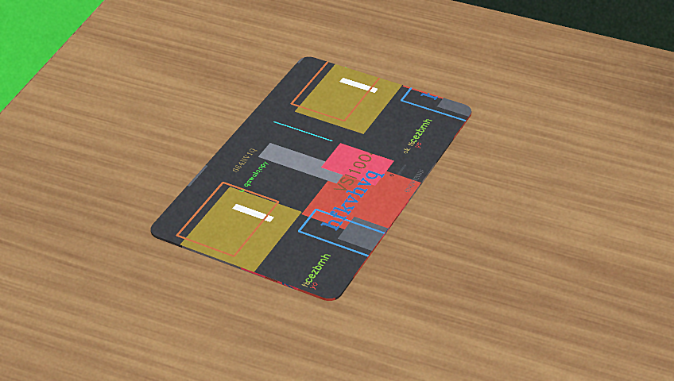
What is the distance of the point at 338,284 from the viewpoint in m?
0.38

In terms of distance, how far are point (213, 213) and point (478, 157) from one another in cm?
7.4

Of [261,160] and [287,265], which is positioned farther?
[261,160]

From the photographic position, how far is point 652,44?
62.2 centimetres

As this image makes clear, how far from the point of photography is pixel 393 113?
435 millimetres

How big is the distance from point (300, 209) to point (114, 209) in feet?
0.16

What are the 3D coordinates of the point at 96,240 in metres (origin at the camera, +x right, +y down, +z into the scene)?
(-0.061, 0.013, 0.397)

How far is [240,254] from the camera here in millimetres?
392

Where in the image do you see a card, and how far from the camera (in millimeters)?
(313, 177), 414 millimeters

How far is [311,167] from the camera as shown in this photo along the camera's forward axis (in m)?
0.42

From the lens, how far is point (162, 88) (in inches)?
17.49

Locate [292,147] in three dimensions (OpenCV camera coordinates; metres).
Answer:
(-0.012, -0.012, 0.424)

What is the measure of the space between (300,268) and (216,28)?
0.11 meters

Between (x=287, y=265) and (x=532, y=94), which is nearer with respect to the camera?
(x=287, y=265)

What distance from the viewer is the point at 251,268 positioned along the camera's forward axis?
0.39 m

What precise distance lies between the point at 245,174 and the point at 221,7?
7.9 centimetres

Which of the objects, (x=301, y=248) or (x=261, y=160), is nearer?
(x=301, y=248)

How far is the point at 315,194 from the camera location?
409 millimetres
